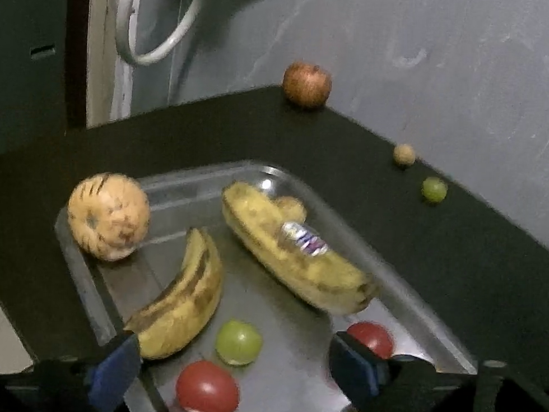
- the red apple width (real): 6.3 cm
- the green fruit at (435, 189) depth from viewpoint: 40.2 cm
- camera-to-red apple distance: 49.2 cm
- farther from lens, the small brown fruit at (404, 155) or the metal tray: The small brown fruit
